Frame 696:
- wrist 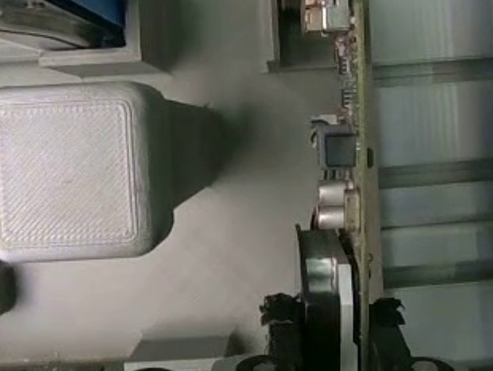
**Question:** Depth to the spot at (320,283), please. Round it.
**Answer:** About 6 inches from the camera.

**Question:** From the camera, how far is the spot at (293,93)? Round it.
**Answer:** Looks like 9 inches.

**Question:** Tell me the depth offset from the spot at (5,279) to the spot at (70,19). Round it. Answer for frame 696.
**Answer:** Close to -3 inches.

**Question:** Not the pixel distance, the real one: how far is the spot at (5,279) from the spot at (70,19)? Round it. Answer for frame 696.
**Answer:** Looks like 5 inches.

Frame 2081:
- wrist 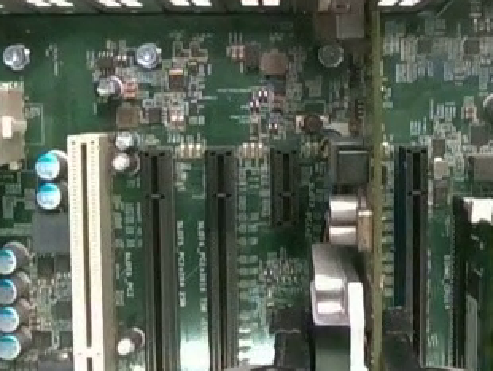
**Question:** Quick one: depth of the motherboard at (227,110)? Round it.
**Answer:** The depth is 8 inches.

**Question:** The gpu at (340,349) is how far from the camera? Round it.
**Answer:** Looks like 5 inches.

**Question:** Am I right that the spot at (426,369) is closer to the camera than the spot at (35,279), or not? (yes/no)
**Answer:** yes

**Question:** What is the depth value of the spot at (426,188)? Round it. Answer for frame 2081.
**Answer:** It's 8 inches away.

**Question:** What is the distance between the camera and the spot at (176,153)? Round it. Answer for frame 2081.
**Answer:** Close to 8 inches.

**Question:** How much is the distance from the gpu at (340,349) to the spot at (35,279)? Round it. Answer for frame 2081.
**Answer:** Estimated: 5 inches.

